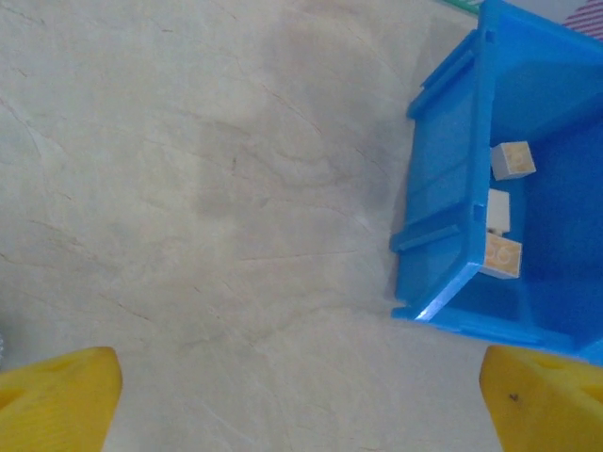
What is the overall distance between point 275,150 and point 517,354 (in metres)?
0.27

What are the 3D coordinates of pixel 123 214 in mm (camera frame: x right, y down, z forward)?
(-132, -10, 282)

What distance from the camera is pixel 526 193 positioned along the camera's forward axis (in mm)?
354

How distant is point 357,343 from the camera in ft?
0.99

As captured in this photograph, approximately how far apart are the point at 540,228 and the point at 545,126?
102mm

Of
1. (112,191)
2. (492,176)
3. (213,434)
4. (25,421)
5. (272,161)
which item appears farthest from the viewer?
(492,176)

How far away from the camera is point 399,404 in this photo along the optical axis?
300mm

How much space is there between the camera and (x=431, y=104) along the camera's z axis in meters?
0.33

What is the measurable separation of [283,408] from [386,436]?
3.47 inches

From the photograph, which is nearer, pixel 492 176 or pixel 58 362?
pixel 58 362

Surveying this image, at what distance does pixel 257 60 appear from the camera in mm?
339

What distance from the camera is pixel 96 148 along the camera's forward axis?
0.945 feet

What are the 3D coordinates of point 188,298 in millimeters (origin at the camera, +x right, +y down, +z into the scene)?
(-81, 54, 280)

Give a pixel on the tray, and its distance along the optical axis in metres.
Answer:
[443, 180], 0.278 metres

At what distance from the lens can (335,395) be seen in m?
0.29

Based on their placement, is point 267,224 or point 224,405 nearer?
point 224,405

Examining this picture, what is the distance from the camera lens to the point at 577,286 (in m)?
0.28

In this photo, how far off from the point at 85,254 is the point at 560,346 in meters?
0.36
